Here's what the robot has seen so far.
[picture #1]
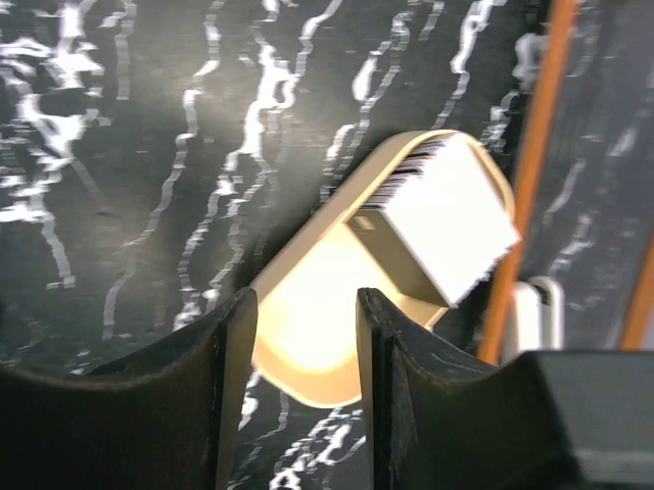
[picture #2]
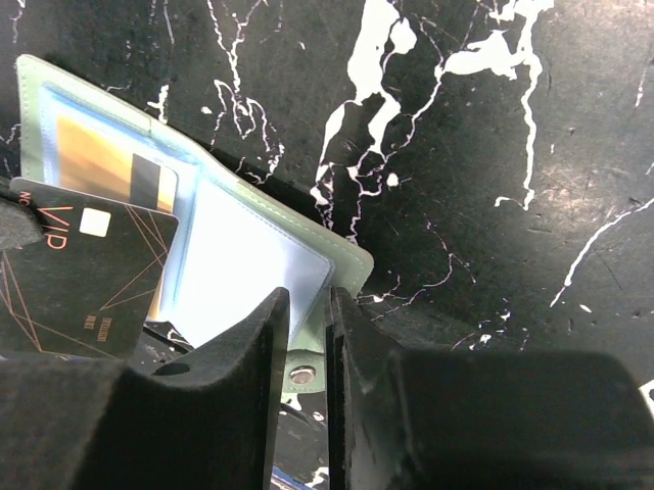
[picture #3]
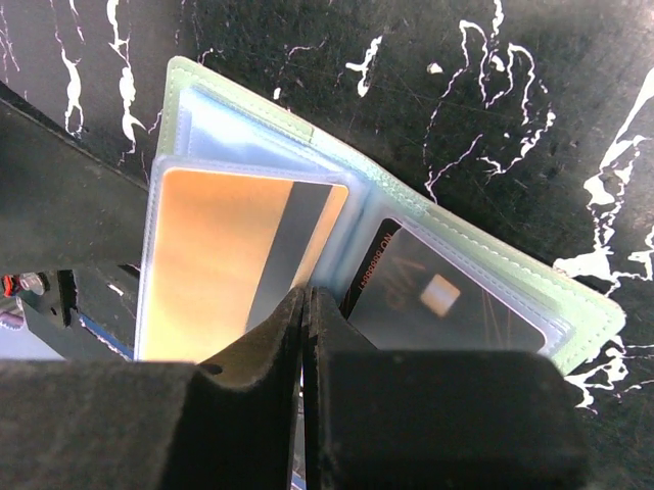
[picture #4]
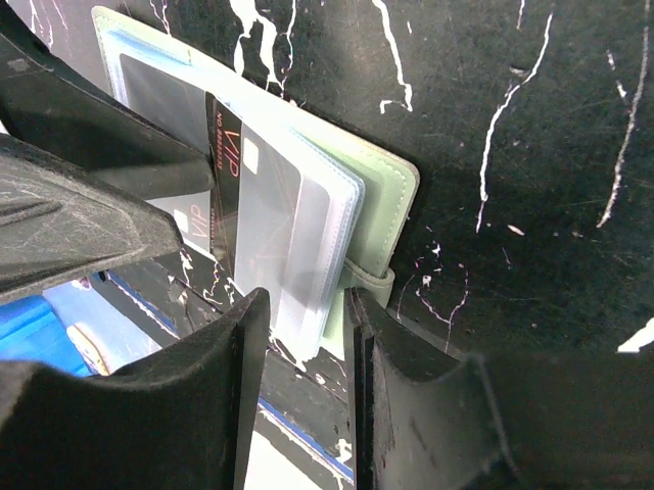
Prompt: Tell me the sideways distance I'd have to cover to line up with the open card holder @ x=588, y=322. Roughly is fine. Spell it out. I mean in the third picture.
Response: Eighty-one millimetres to the right.

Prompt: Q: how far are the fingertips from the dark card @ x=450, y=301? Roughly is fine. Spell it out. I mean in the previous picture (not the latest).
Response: Fifty-four millimetres.

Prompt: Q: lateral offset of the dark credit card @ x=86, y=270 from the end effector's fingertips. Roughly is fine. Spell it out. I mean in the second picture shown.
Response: Eighty-five millimetres to the left.

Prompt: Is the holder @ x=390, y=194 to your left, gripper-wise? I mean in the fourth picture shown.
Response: No.

